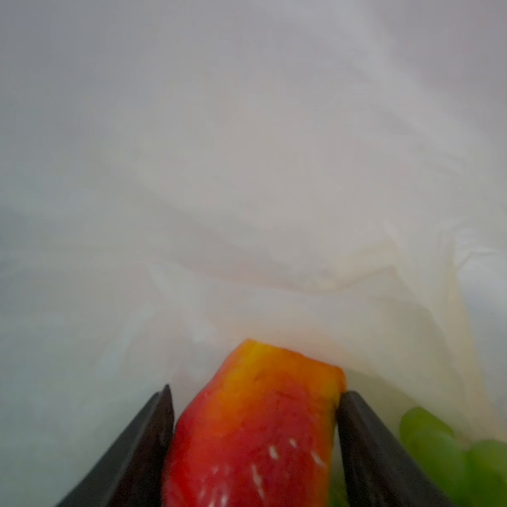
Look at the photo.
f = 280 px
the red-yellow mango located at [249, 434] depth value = 7.4cm.
